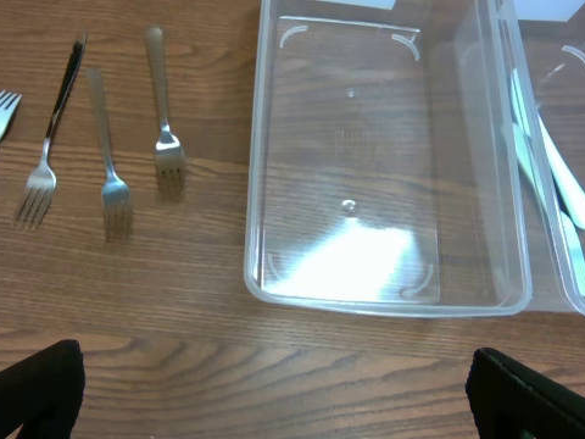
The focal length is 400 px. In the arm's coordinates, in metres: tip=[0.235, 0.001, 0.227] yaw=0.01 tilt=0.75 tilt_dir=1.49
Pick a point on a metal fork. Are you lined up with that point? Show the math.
Metal fork: at (115, 194)
Spot straight below the gripper: (250, 346)
Gap right in the image ≈ -0.122 m
Gap up in the image ≈ 0.125 m
Image right, in the arm's axes = (cos(yaw), sin(yaw)) = (cos(0.01), sin(0.01)) = (1.000, 0.010)
Image up, in the arm's axes = (-sin(yaw), cos(yaw)) = (-0.010, 1.000)
Move = gap right × image right + gap up × image up = -0.122 × (1.000, 0.010) + 0.125 × (-0.010, 1.000) = (-0.123, 0.124) m
New position = tip + move = (0.235, 0.001) + (-0.123, 0.124) = (0.112, 0.125) m
Length of the move = √((-0.123)² + 0.124²) = 0.175 m
Lined up (within 0.02 m)? 0.175 ≥ 0.02, so no
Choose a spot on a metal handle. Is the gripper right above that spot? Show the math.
Metal handle: at (152, 34)
Spot straight below the gripper: (250, 346)
Gap right in the image ≈ -0.107 m
Gap up in the image ≈ 0.298 m
Image right, in the arm's axes = (cos(yaw), sin(yaw)) = (cos(0.01), sin(0.01)) = (1.000, 0.010)
Image up, in the arm's axes = (-sin(yaw), cos(yaw)) = (-0.010, 1.000)
Move = gap right × image right + gap up × image up = -0.107 × (1.000, 0.010) + 0.298 × (-0.010, 1.000) = (-0.110, 0.297) m
New position = tip + move = (0.235, 0.001) + (-0.110, 0.297) = (0.125, 0.298) m
Length of the move = √((-0.110)² + 0.297²) = 0.317 m
Lined up (within 0.02 m)? 0.317 ≥ 0.02, so no
